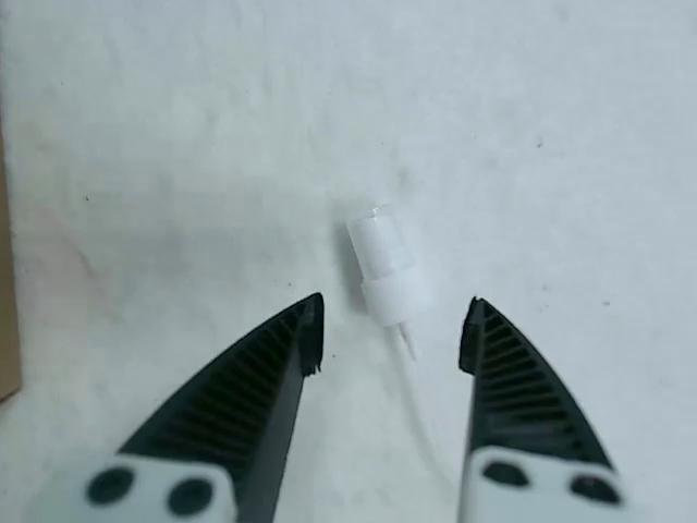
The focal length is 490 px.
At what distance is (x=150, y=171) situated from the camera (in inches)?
7.77

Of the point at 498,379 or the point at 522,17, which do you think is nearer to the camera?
the point at 498,379

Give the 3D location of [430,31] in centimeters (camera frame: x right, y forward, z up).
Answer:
(3.1, 20.7, 9.7)

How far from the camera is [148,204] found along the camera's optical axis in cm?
19.7

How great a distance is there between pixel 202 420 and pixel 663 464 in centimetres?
21.0

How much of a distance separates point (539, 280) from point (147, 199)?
164 mm

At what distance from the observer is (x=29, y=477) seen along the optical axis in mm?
193

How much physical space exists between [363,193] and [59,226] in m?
0.121

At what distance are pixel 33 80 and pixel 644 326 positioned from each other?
268mm

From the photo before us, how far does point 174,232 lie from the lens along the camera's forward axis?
0.649ft

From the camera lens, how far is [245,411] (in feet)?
0.316

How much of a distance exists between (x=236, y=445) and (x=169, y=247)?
12.8 cm

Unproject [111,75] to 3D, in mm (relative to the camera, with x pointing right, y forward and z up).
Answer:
(-98, 196, 74)

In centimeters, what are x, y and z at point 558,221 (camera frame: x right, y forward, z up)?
(8.5, 20.8, 1.7)

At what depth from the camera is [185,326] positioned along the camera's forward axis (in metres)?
0.198

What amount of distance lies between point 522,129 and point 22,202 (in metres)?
0.203

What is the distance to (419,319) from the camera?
0.205m

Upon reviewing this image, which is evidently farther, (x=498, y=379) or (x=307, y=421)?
(x=307, y=421)

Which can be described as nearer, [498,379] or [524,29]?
[498,379]

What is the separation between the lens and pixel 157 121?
198 mm

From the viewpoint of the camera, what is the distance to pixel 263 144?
0.202 metres
